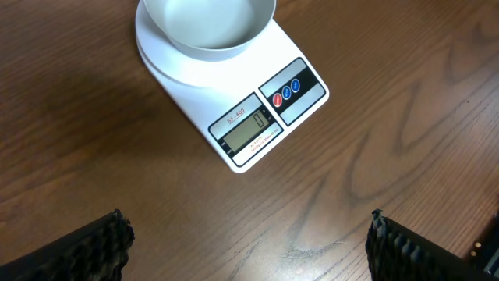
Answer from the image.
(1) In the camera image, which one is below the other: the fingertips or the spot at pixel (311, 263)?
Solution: the spot at pixel (311, 263)
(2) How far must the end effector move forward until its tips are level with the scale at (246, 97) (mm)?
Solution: approximately 201 mm
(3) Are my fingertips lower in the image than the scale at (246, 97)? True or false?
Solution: true
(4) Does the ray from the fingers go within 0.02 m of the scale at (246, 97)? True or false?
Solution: true
